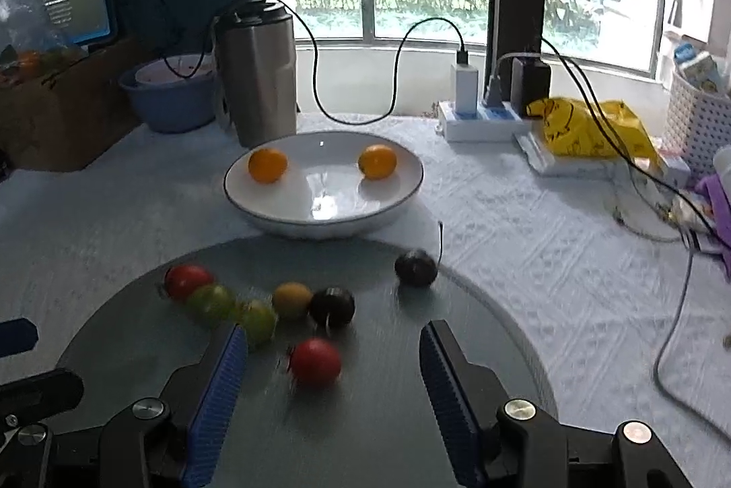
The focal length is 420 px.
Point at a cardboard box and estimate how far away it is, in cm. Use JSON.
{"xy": [52, 125], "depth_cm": 42.2}
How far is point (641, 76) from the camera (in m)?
1.60
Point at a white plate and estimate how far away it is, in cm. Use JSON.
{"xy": [322, 197], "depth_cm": 37.7}
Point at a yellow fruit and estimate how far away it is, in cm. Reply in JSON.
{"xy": [265, 164], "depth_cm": 38.7}
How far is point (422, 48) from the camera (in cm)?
182.4
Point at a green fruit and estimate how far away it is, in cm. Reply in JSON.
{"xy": [213, 304], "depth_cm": 24.7}
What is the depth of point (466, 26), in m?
1.76
